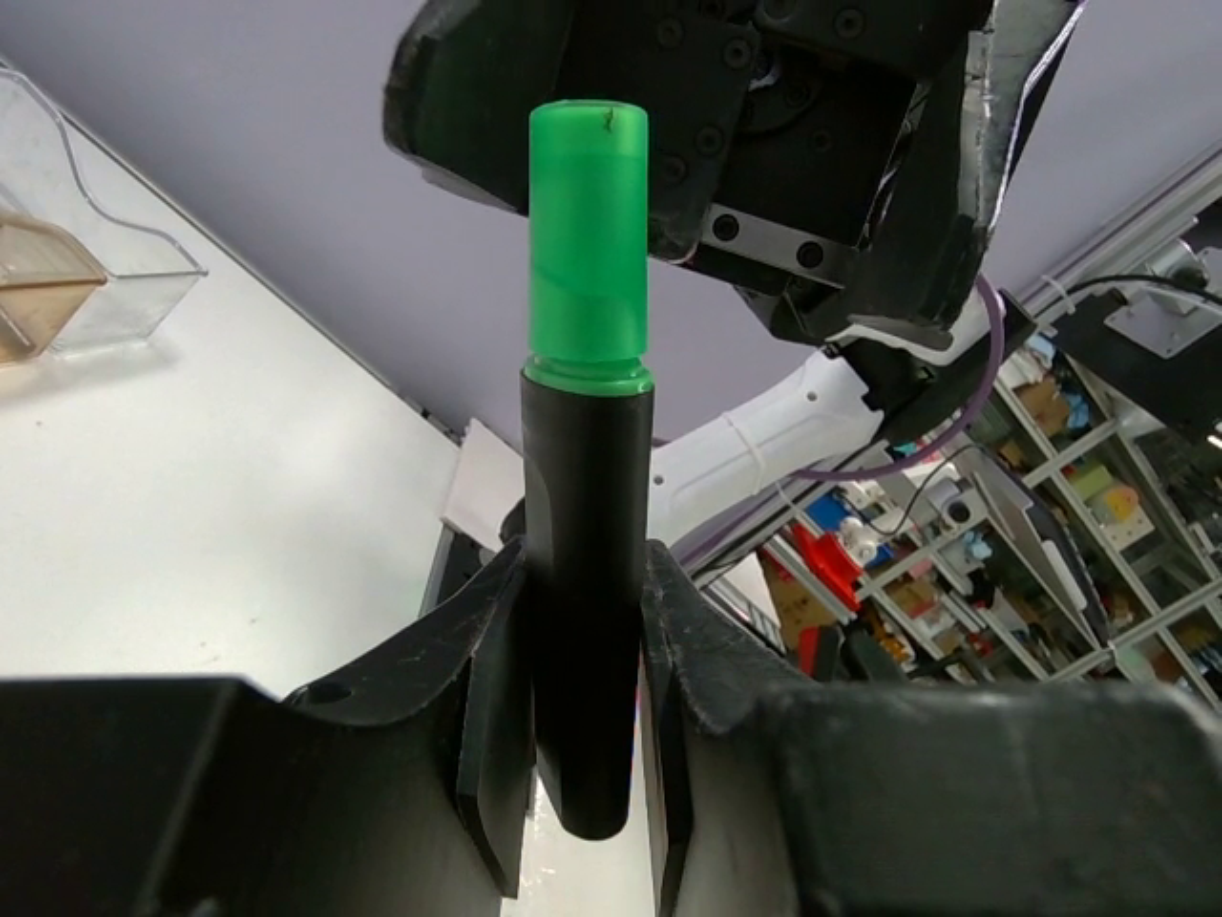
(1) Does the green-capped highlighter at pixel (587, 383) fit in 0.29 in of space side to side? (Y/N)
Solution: N
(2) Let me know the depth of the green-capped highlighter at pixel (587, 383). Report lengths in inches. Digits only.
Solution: 3.9
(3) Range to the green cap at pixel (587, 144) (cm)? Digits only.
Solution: 9.0
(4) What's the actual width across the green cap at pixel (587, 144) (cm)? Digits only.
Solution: 1.5
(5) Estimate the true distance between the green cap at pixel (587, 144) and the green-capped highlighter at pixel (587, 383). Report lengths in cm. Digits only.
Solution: 2.9
